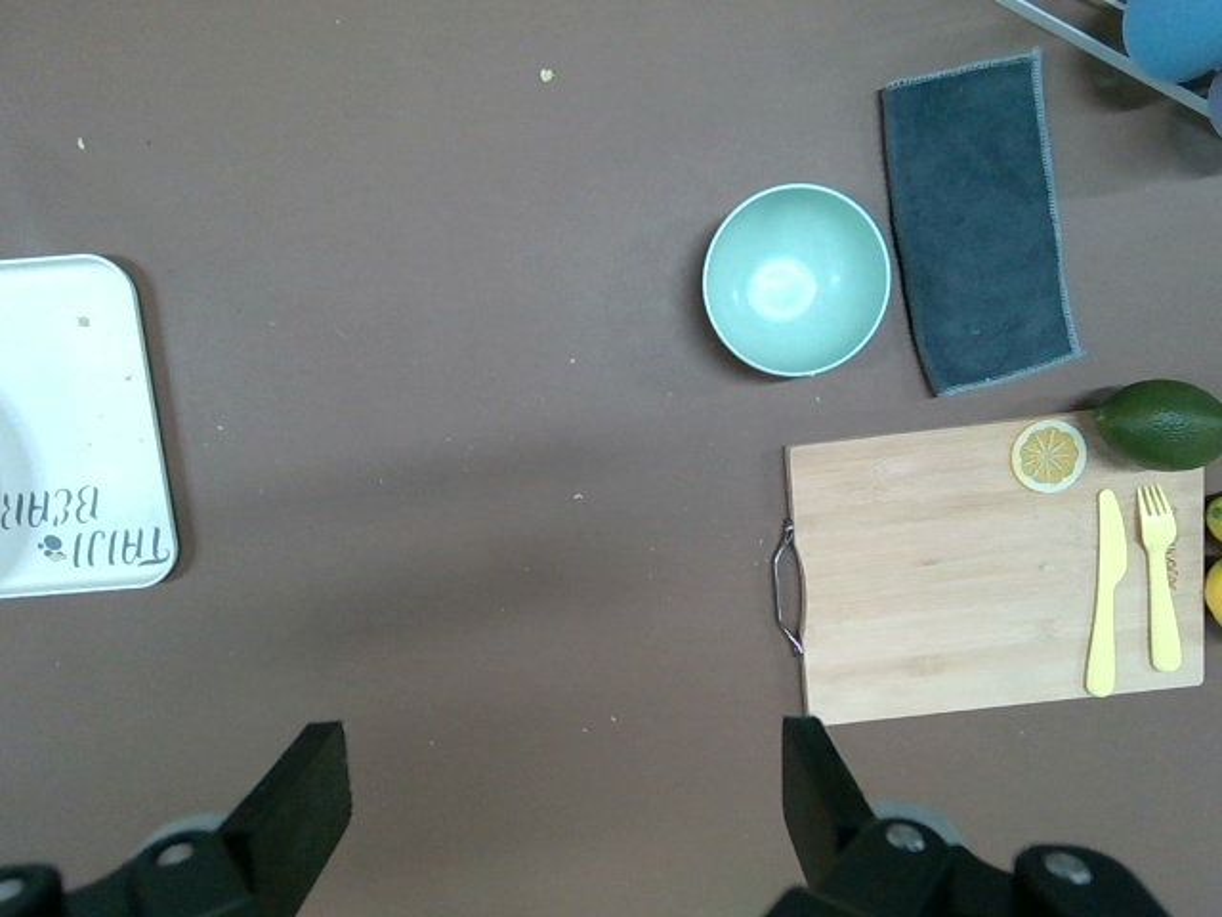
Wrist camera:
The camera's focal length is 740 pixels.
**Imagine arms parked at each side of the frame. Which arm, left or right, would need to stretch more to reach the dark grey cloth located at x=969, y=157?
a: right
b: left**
b: left

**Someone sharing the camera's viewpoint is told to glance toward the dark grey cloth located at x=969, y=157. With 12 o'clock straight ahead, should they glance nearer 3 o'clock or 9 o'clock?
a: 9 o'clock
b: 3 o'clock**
b: 3 o'clock

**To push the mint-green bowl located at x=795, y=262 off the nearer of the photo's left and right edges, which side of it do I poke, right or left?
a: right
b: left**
b: left

